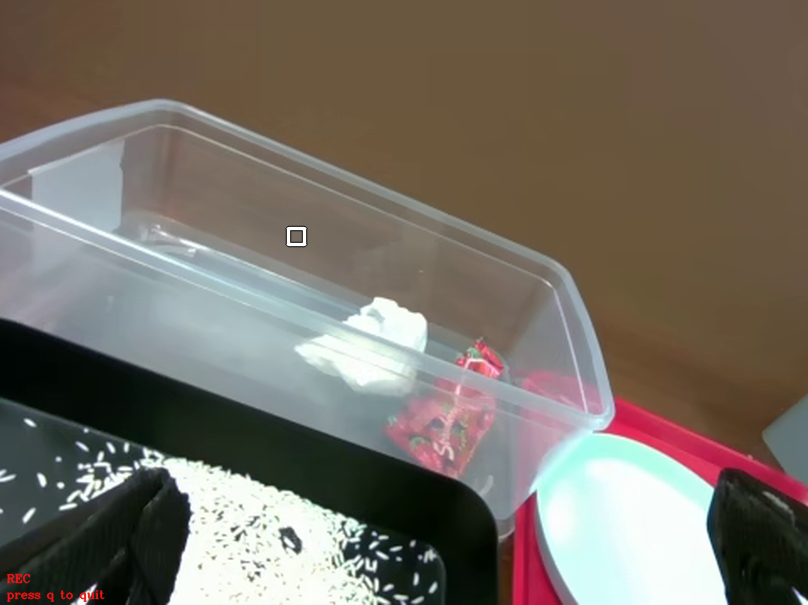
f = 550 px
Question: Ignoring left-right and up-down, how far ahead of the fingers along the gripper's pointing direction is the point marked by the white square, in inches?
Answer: ~12.7 in

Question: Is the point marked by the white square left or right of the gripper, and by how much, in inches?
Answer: left 4.5 in

